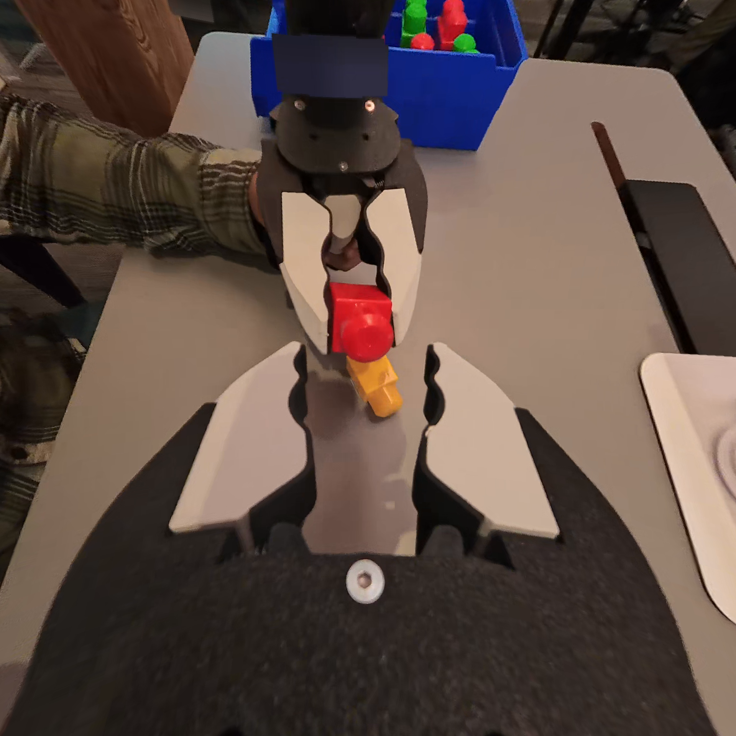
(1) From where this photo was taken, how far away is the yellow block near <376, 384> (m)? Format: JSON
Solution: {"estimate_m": 0.255}
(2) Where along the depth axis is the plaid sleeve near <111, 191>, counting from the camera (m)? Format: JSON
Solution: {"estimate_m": 0.269}
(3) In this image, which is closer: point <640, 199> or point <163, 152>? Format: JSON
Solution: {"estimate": "point <163, 152>"}
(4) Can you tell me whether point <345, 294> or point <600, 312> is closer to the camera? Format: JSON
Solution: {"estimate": "point <345, 294>"}
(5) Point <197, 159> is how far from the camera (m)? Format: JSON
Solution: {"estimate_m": 0.252}
